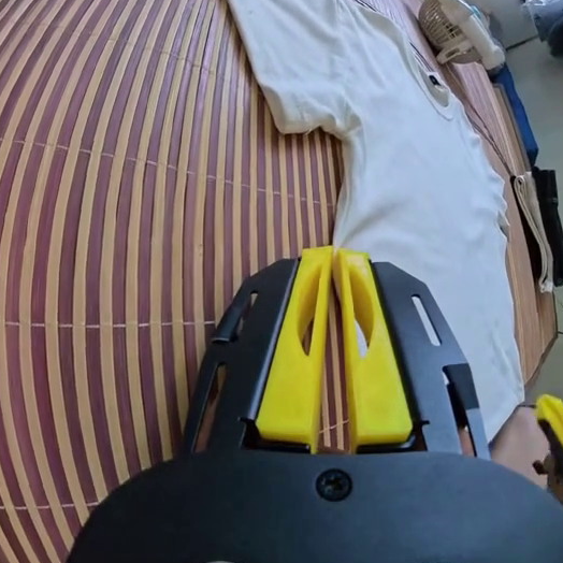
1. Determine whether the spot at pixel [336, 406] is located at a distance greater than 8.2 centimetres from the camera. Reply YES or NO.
YES
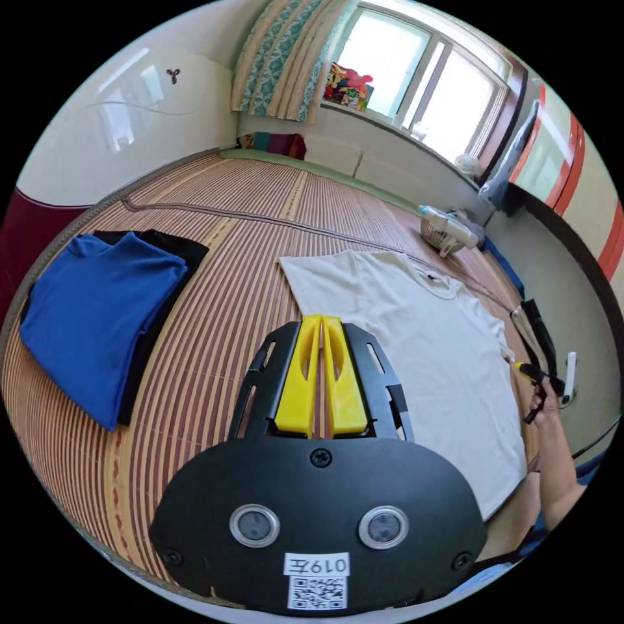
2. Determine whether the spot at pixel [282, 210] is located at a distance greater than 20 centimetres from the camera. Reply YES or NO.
YES
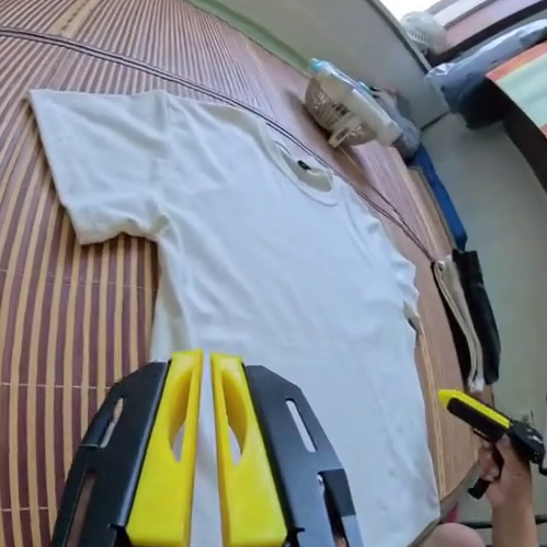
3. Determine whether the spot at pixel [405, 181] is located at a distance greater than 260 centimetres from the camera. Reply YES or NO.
NO
